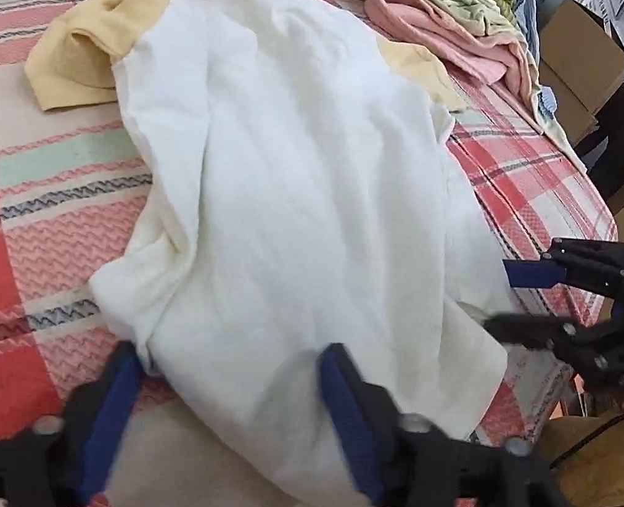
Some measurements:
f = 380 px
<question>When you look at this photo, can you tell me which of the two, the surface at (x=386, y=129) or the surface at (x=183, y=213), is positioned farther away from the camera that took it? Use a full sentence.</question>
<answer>Between the surface at (x=386, y=129) and the surface at (x=183, y=213), the one lying at greater depth is the surface at (x=386, y=129).</answer>
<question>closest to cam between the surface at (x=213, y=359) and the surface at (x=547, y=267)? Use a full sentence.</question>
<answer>Comparing the surface at (x=213, y=359) and the surface at (x=547, y=267), the smaller distance from the camera belongs to the surface at (x=213, y=359).</answer>
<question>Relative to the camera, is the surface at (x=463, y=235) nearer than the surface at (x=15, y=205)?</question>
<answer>No.</answer>
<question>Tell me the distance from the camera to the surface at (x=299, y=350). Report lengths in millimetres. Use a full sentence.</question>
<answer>From where the picture was taken, the surface at (x=299, y=350) is about 136 mm away.</answer>
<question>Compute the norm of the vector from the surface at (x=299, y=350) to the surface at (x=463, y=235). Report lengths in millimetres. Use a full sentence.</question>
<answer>distance from the surface at (x=299, y=350) to the surface at (x=463, y=235) is roughly 139 mm</answer>
